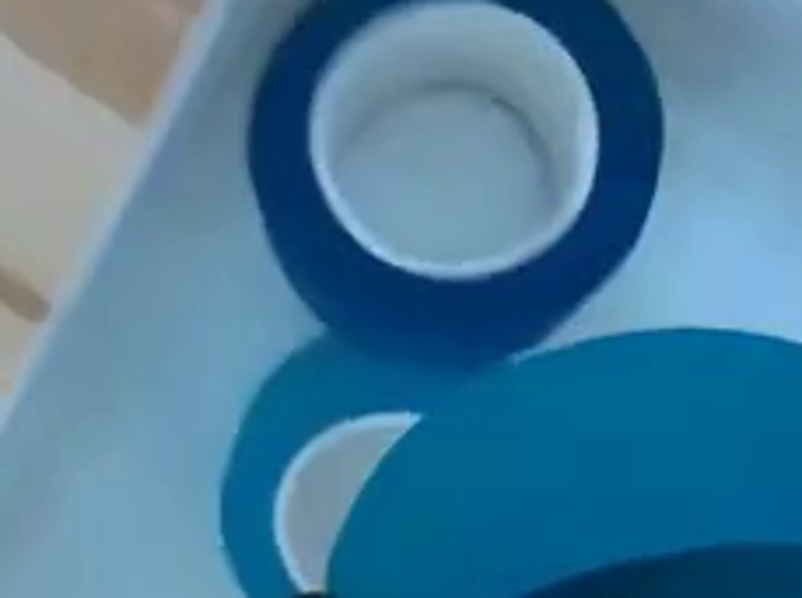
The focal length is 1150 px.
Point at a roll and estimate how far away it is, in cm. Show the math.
Pixel: (460, 82)
Edges: (309, 6), (591, 288)
Apparent size = √((591 − 309)² + (288 − 6)²) = 399 px
Physical size ≈ 6.8 cm
Distance = focal length × physical size / apparent size = 1150 × 6.8 / 399 = 19.6 cm
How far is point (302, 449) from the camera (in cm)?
21.1
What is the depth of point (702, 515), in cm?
7.8
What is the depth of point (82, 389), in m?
0.24
